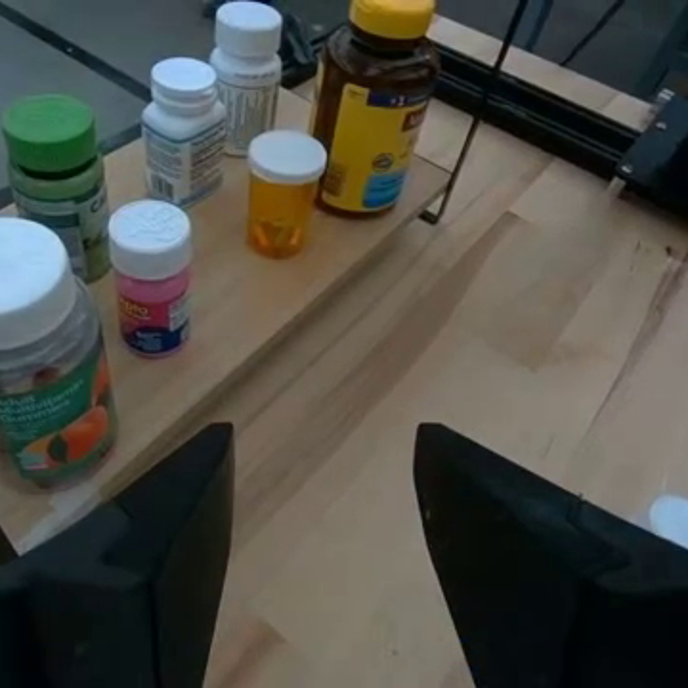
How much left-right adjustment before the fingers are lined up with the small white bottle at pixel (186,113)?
Left: 7 cm.
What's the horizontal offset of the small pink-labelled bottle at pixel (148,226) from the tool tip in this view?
Left: 7 cm.
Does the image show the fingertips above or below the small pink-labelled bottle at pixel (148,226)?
Below.
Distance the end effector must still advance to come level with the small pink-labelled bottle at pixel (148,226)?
19 cm.
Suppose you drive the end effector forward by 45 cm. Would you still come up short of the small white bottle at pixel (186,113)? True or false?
False.
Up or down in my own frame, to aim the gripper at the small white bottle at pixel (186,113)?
Up.
